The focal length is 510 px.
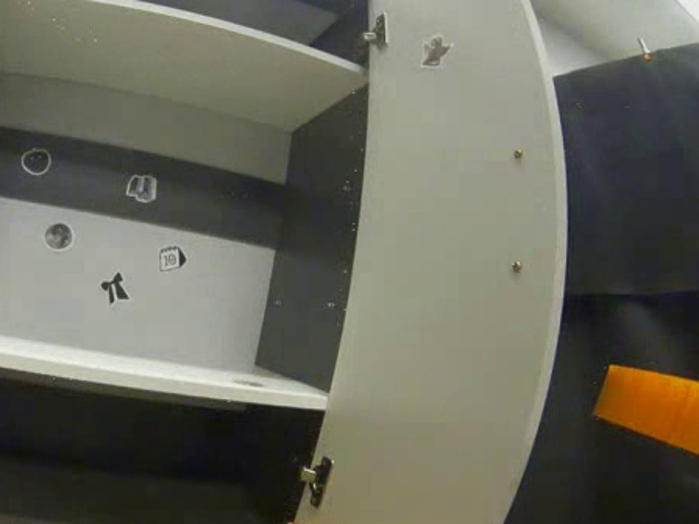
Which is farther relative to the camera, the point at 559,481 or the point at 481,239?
the point at 559,481

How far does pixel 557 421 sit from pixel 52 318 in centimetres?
90.9

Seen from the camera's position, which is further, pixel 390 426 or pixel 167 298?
pixel 167 298

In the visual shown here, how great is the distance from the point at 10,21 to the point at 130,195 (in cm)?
32.3

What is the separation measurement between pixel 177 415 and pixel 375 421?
341 mm

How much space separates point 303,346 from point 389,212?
223 millimetres

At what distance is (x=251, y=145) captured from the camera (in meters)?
0.746

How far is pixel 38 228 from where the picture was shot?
566mm

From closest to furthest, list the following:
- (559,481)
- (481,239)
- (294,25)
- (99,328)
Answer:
(481,239) < (99,328) < (294,25) < (559,481)

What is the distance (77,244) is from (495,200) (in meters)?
0.523

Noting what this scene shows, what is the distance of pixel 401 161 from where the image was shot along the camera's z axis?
0.491 metres

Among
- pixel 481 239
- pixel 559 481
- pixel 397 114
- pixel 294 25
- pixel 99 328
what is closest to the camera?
pixel 481 239

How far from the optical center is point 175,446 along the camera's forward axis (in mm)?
624

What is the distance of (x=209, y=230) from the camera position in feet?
2.285

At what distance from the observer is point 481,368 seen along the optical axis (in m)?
0.344

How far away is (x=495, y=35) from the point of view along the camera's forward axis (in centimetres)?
38.2

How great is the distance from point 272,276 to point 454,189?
395mm

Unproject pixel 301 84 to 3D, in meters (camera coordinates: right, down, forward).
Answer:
(-0.046, -0.267, 0.632)

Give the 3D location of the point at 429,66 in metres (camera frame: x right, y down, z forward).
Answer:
(0.097, -0.218, 0.466)

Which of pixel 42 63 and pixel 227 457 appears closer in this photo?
pixel 42 63

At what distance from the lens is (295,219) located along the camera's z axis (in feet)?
2.331

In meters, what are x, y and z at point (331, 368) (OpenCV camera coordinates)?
(-0.016, 0.128, 0.523)

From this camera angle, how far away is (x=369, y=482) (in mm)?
400
